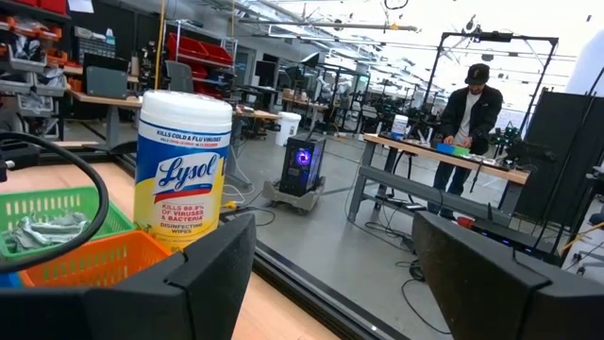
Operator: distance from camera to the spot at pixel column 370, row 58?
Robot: about 4.933 m
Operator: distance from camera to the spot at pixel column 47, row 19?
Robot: about 2.221 m
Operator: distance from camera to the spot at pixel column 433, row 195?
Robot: about 2.250 m
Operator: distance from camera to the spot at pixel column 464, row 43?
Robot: about 3.610 m
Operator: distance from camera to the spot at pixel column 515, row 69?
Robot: about 3.647 m
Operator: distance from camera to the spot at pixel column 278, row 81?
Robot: about 5.040 m
